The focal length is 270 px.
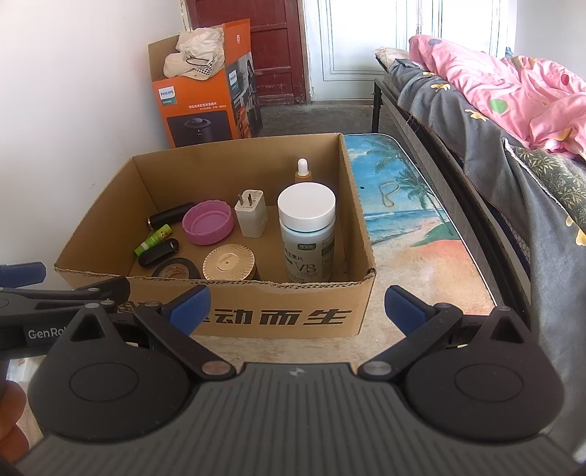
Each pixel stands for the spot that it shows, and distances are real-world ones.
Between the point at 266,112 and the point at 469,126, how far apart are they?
1.692 metres

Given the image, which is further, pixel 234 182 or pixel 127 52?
pixel 127 52

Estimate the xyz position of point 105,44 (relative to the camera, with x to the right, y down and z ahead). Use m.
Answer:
(-0.882, -0.829, 0.819)

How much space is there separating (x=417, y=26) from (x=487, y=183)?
185.1 centimetres

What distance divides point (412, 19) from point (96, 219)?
217.3 cm

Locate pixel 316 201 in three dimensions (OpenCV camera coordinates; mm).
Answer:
(18, -20, 243)

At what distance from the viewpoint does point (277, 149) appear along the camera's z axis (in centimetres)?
35.1

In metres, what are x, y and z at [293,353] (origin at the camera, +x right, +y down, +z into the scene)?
(-0.003, 0.128, 0.251)

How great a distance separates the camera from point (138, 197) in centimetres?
37.3

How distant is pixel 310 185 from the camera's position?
0.852 ft

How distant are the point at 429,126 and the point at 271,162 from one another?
450 millimetres

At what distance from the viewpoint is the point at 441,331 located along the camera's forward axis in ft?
0.226

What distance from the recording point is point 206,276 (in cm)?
27.3

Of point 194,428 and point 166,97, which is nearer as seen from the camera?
point 194,428

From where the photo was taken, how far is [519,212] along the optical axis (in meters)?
0.295

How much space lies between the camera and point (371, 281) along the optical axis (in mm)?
183

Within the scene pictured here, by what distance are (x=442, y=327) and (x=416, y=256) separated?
0.908 ft

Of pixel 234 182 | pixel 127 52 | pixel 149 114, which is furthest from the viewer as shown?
pixel 149 114

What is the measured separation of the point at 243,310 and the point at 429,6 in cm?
223.6

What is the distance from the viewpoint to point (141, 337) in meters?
0.076

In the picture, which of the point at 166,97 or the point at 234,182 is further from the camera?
the point at 166,97

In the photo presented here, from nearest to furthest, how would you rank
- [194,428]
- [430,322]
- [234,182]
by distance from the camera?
[194,428] → [430,322] → [234,182]

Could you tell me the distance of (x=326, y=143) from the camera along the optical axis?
13.50 inches
